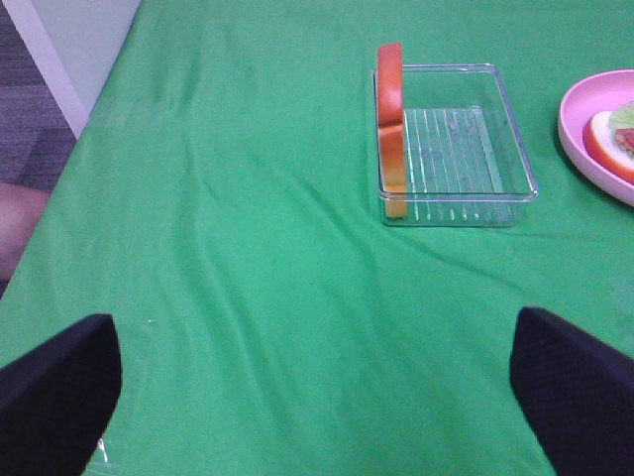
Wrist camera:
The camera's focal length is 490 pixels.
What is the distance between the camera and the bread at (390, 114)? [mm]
383
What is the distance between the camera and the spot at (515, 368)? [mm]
120
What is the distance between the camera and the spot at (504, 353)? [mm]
374
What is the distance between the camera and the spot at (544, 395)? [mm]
107
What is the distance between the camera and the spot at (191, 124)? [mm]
561
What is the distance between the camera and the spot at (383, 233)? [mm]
450
